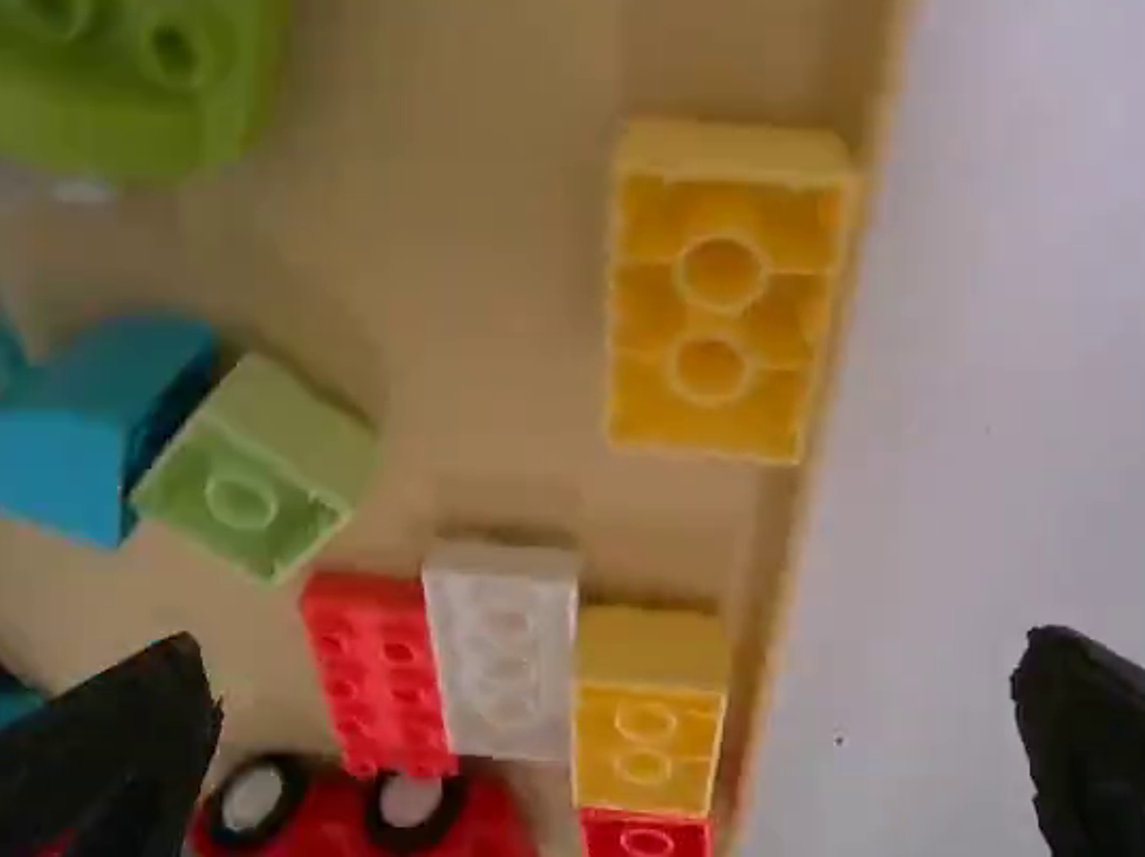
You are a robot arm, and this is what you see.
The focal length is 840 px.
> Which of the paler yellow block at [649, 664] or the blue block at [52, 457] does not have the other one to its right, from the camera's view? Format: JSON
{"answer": "the paler yellow block"}
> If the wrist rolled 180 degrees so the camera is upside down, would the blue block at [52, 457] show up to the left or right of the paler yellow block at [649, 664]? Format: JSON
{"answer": "right"}
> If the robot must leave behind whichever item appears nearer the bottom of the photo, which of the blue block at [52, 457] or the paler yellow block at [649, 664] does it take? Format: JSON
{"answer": "the blue block"}
